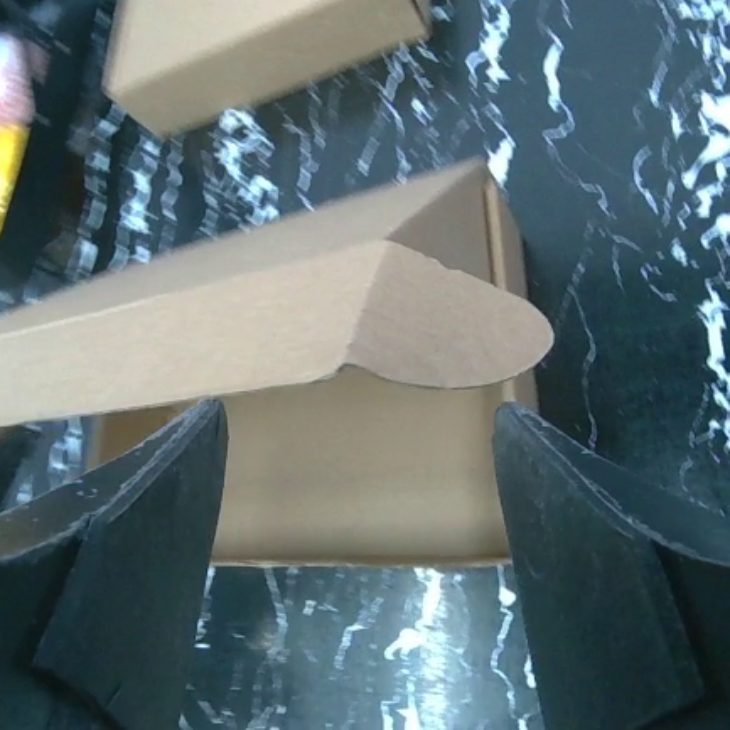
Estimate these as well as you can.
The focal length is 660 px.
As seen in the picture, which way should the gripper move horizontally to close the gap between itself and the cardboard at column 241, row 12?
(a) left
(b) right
(a)
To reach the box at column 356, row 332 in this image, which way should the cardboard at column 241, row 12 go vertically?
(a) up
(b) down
(b)
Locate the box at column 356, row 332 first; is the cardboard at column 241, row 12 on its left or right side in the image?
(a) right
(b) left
(b)
